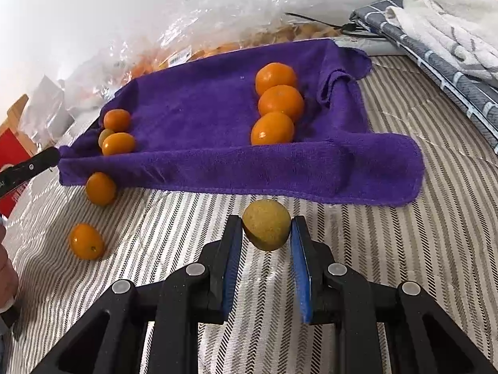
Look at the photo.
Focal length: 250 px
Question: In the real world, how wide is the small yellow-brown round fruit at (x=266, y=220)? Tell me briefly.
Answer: Measured across, the small yellow-brown round fruit at (x=266, y=220) comes to 2.5 cm.

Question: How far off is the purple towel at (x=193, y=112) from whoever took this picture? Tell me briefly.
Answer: From the viewpoint of this photo, the purple towel at (x=193, y=112) is 27.8 cm away.

